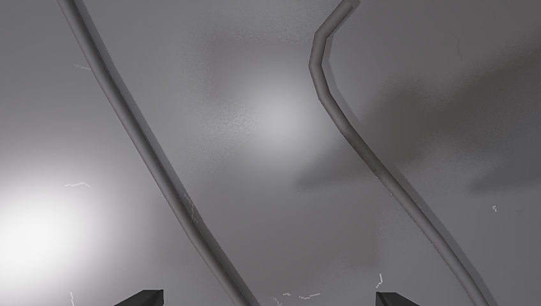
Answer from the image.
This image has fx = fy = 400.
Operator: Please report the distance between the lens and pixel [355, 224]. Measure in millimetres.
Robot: 188 mm
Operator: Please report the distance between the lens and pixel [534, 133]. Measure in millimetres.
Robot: 181 mm
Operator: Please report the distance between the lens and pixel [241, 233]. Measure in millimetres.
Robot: 190 mm
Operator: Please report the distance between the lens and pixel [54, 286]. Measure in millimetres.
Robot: 195 mm
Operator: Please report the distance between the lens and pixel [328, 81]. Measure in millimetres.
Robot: 179 mm
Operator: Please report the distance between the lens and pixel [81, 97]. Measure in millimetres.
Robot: 183 mm
